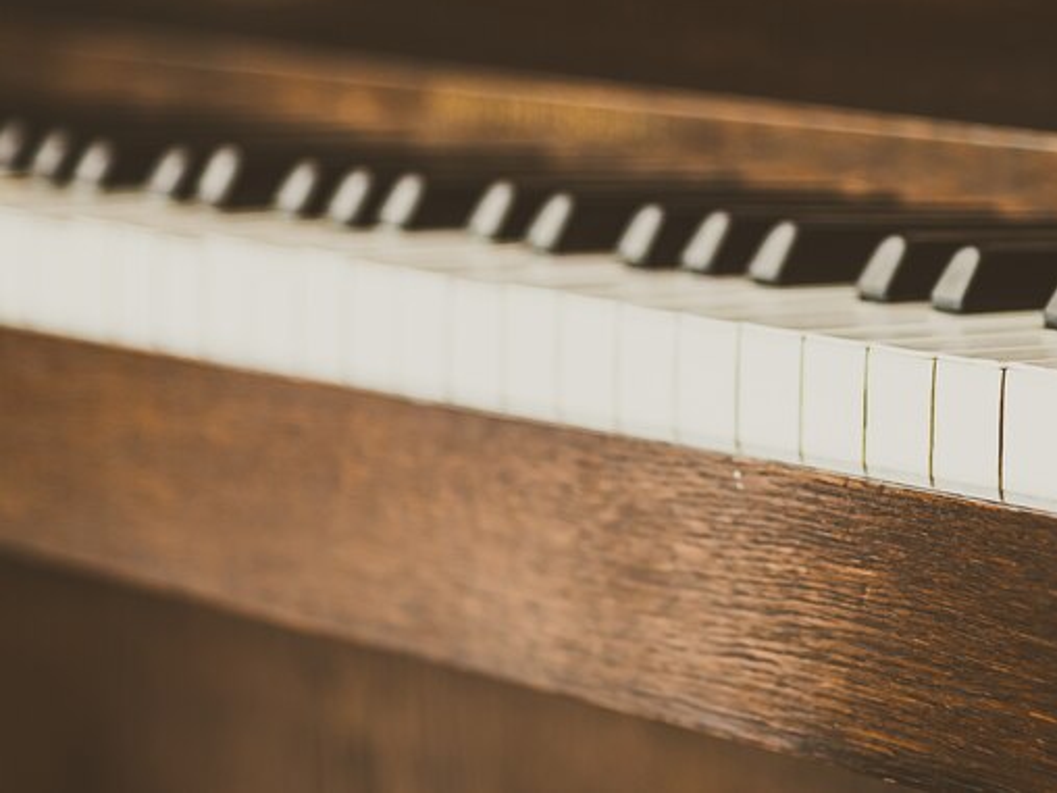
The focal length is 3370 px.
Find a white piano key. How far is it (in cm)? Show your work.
Pixel: (789, 375)
Edge pixels: (737, 408), (1001, 317)
Apparent size = sqrt((1001 - 737)^2 + (408 - 317)^2) = 279 px
Real size ≈ 4.2 cm
Distance = focal length * real size / apparent size = 3370 * 4.2 / 279 = 50.7 cm
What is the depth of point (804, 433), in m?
0.504
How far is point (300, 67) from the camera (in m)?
0.747
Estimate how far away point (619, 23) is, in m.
0.669
